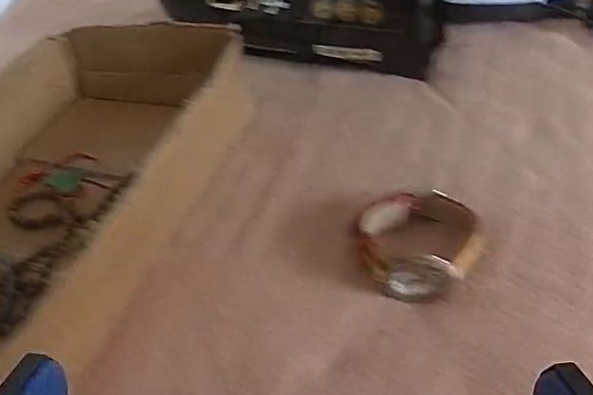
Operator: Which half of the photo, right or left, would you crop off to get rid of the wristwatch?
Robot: right
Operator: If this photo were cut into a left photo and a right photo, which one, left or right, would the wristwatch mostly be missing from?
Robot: left
